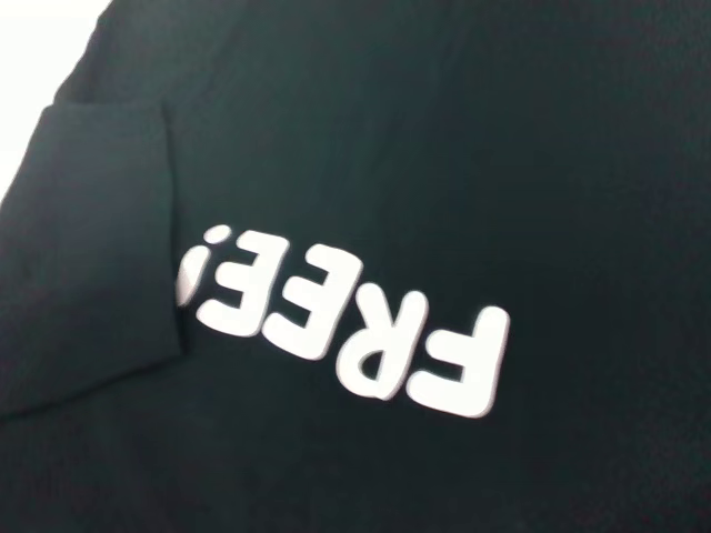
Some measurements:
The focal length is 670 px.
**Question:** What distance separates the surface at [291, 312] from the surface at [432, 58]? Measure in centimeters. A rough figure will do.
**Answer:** 16 centimeters

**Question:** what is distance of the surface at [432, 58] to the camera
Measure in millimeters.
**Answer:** 363 millimeters

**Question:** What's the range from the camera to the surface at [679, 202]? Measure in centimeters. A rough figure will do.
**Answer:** 28 centimeters

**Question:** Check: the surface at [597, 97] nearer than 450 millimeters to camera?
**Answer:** Yep

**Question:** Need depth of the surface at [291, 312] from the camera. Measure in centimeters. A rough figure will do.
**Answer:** 32 centimeters

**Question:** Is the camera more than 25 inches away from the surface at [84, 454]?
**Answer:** Nope

